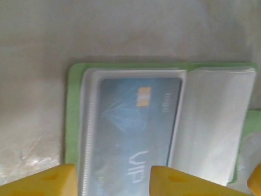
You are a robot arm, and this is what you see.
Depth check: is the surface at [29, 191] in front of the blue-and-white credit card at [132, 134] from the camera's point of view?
Yes.
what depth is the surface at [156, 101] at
0.148 m.
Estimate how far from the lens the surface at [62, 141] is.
0.128 m.
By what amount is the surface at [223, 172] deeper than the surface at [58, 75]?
0.091 m.
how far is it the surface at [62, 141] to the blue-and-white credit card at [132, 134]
0.039 m.
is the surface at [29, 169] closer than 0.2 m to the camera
Yes.
